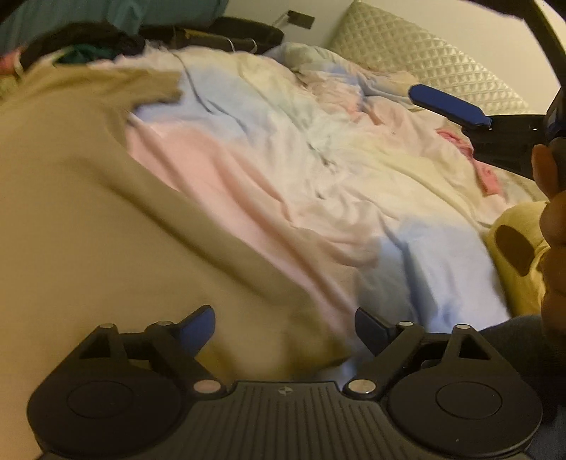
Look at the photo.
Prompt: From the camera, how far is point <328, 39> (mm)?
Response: 1130 mm

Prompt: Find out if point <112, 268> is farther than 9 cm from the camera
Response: Yes

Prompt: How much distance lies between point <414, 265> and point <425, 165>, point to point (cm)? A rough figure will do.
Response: 36 cm

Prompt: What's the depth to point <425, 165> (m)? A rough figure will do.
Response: 0.49 m

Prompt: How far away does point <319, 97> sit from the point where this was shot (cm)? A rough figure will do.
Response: 55 cm

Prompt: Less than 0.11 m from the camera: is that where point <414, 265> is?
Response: No

